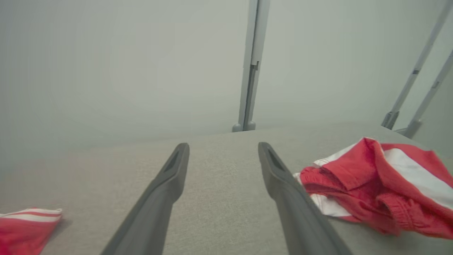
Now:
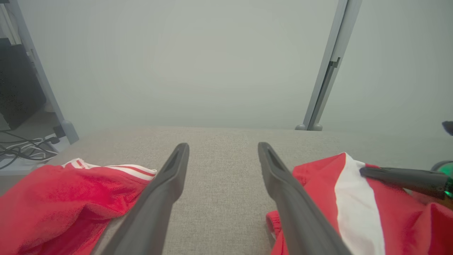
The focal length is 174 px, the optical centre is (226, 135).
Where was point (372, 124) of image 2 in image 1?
[295, 115]
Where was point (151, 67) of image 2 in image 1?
[64, 84]
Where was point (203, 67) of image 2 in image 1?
[126, 80]
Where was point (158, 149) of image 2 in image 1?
[73, 180]
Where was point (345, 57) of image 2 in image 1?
[263, 60]
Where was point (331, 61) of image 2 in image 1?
[252, 64]
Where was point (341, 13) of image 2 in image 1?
[253, 21]
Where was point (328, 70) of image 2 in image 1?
[251, 72]
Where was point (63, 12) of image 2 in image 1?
out of view
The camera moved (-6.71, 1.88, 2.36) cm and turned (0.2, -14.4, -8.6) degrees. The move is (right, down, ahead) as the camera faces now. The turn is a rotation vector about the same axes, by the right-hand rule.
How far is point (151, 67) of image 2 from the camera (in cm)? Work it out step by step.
Same point in image 1: (64, 84)
Lens distortion: too large to triangulate
Depth by eye ≈ 57.8 cm
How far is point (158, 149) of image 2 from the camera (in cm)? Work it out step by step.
Same point in image 1: (73, 180)
Lens distortion: too large to triangulate
Depth by eye ≈ 32.2 cm
